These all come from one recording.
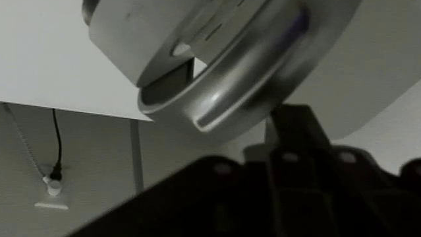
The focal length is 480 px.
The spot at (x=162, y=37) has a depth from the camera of 156 mm.
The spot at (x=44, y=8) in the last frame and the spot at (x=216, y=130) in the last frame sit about 476 mm from each other.
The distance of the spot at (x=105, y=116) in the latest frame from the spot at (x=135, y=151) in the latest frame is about 400 mm.
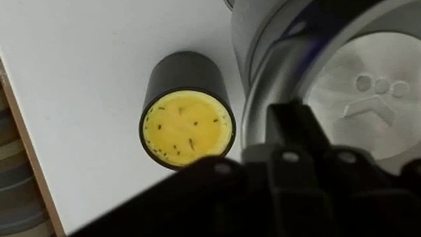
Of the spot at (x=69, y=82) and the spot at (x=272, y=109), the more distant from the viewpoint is the spot at (x=69, y=82).
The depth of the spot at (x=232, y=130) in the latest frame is 458 mm.
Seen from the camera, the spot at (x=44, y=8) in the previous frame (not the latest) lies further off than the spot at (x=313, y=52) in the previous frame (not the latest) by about 426 mm.
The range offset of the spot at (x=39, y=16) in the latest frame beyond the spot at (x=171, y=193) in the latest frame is 385 mm.
